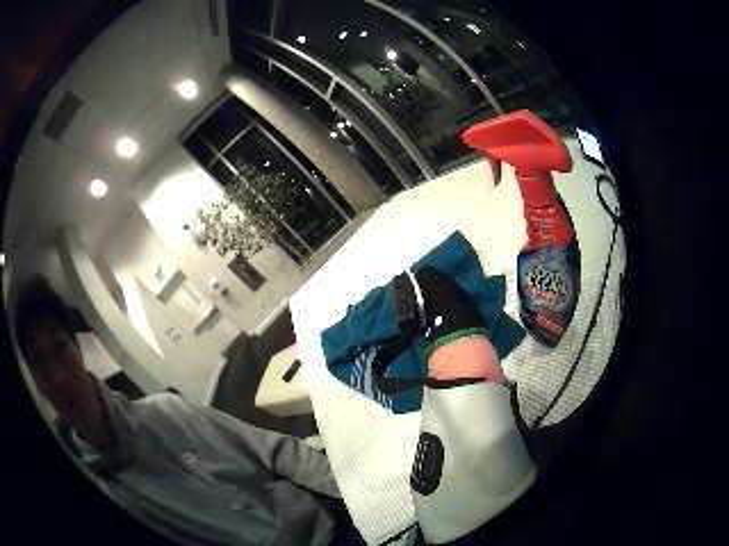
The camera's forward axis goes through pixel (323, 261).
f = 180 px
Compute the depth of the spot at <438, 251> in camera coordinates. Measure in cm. 35.7 cm.
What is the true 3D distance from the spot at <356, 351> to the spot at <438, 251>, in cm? About 28.4 cm, straight-line.
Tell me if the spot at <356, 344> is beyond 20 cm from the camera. Yep
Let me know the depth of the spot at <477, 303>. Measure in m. That's 0.232 m.
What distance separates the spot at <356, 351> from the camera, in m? It's roughly 0.329 m from the lens.
